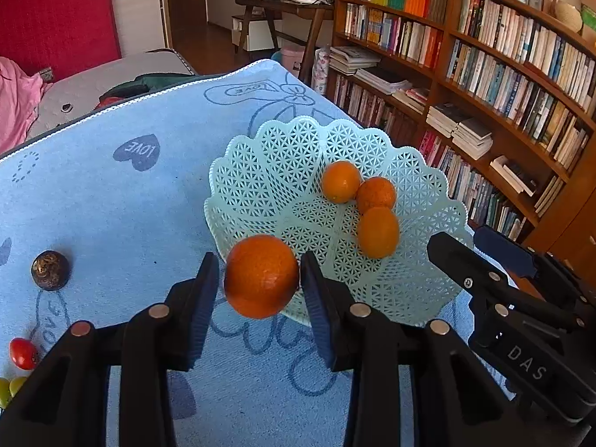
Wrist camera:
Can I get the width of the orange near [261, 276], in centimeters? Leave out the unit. 3.0
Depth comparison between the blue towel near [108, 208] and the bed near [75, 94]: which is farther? bed
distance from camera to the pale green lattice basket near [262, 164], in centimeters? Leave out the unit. 25.2
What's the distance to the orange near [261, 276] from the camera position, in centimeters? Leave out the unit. 10.1
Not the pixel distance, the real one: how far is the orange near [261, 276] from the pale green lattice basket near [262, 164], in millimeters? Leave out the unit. 162
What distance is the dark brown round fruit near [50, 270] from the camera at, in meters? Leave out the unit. 0.179
